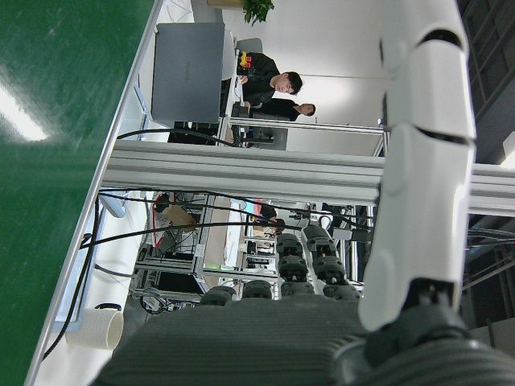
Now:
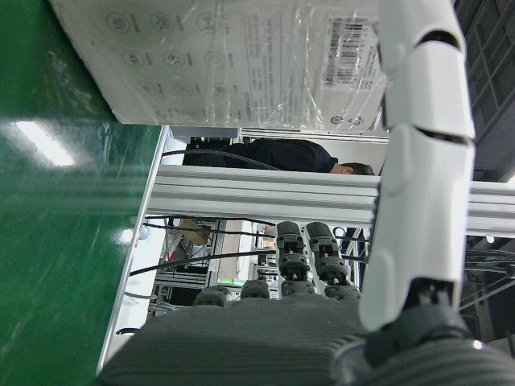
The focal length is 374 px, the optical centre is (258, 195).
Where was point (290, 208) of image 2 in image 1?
[247, 181]
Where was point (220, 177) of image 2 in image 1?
[183, 151]
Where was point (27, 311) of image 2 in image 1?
out of view
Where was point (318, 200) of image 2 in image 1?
[272, 174]
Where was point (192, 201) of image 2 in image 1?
[155, 173]
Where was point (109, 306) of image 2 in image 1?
[61, 254]
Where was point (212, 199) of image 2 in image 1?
[174, 172]
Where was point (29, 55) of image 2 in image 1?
out of view
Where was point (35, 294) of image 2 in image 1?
out of view
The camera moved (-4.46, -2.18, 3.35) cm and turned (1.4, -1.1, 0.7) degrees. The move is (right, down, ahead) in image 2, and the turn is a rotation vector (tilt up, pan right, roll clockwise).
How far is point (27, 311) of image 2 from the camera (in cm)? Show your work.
Match in image 1: out of view, so can't triangulate
Depth ≈ 17.2 cm
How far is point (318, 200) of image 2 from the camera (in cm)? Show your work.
Match in image 1: (272, 174)
Lens distortion: small
Corrected for the turn = (272, 174) rotated by (-1.4, 1.1, -0.7) degrees = (279, 183)
Parallax in x = 279 − 318 = -39 px
Pixels from centre = 279 − 258 = 21 px
Depth = (focal length × move right − pixels from centre × move ahead) / parallax = (374 × (-4.46) − 21 × 3.35) / (-39) = (-1668.04 − 70.35) / (-39) = -1738.39 / (-39) = 44.6 cm
